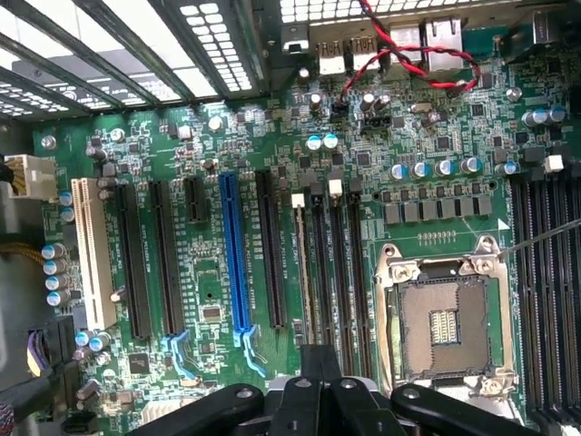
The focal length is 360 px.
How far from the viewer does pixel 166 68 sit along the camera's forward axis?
15.8cm

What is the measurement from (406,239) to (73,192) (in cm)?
18.9

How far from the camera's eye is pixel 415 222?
0.206 meters

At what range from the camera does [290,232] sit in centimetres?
20.8

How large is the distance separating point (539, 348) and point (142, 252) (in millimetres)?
239

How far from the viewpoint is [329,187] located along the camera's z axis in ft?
0.615

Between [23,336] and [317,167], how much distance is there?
191 mm

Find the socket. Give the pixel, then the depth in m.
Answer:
[446,314], 0.207 m

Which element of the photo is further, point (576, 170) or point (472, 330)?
point (472, 330)

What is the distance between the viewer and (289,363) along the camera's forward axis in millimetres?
211

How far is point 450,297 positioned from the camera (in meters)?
0.205

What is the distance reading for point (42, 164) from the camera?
0.199m

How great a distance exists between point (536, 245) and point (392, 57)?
0.440 ft

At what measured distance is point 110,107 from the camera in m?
0.203

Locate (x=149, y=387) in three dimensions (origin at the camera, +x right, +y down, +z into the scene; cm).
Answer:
(-8.5, 10.0, 21.4)

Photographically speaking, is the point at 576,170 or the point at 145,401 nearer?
the point at 576,170

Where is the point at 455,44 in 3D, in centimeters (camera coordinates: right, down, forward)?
(8.0, -8.6, 17.2)
